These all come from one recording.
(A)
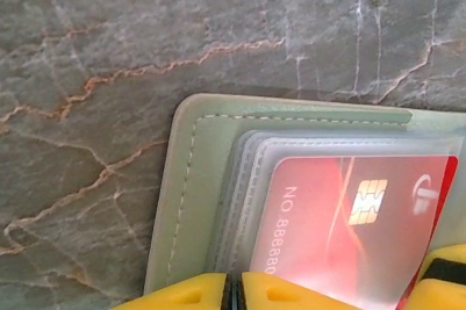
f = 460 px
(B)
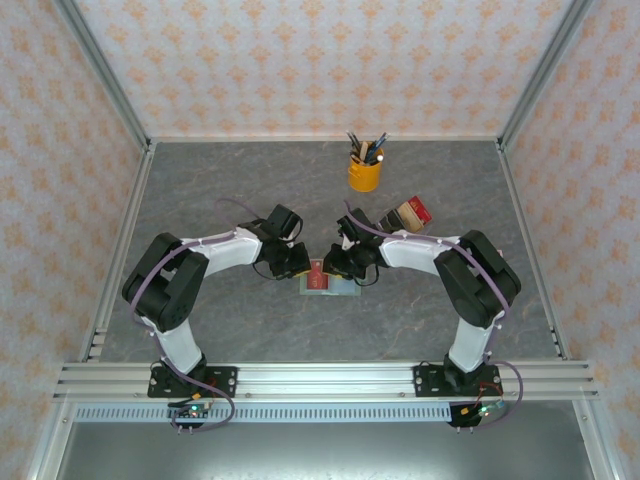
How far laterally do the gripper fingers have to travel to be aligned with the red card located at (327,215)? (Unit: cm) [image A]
right: 2.0 centimetres
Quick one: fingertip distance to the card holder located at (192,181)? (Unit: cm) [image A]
2.7 centimetres
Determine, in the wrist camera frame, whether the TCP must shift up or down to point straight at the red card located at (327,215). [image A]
up
